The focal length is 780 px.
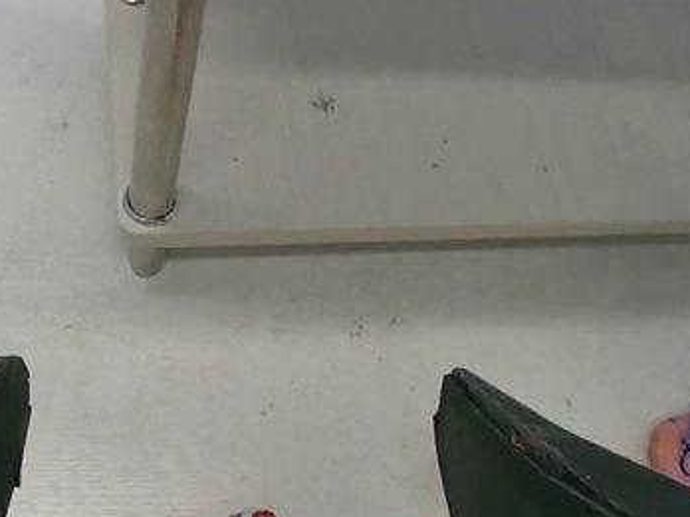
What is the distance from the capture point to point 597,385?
0.52m

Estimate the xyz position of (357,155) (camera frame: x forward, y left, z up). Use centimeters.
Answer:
(47.4, -0.7, 6.1)

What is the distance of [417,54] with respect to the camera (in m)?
0.53

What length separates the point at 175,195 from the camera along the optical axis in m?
0.42

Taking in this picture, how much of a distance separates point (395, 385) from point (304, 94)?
0.19 metres

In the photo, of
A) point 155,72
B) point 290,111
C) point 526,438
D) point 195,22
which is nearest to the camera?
point 526,438

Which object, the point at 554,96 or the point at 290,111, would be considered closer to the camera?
the point at 290,111

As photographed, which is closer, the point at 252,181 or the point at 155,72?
the point at 155,72

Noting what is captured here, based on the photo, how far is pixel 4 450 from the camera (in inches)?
5.13

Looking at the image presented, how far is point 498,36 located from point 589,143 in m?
0.10

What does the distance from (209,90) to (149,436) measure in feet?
0.68

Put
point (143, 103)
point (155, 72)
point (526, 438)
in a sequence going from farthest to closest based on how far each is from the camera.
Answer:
1. point (143, 103)
2. point (155, 72)
3. point (526, 438)

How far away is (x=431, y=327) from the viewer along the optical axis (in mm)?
507

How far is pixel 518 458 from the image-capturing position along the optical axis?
0.342 ft

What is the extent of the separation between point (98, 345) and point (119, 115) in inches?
5.25

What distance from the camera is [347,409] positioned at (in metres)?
0.47

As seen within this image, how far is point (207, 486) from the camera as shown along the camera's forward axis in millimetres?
420

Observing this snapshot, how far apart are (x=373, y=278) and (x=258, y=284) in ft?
0.25

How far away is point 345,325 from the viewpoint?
0.49 m

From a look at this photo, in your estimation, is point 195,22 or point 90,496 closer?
point 195,22

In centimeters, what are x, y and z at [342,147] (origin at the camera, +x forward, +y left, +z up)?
(47.3, 0.3, 6.6)

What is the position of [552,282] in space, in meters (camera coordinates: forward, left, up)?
(0.550, -0.140, -0.017)

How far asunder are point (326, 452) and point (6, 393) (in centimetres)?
33.4
